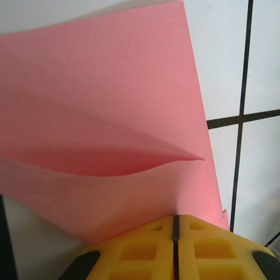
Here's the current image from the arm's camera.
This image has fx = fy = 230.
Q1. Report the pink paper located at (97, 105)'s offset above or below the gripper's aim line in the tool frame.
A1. Up by 5.3 cm

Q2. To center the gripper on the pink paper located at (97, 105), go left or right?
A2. Left

